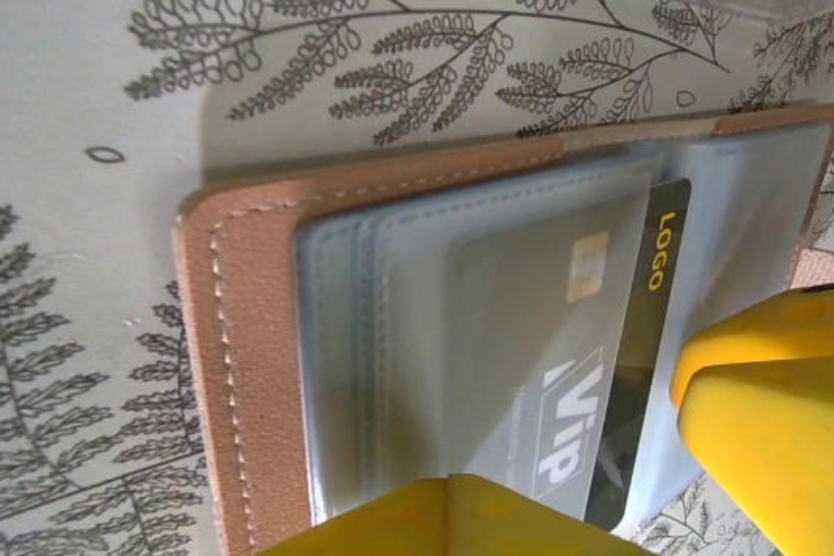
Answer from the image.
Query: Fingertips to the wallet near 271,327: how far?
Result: Close to 0.042 m.
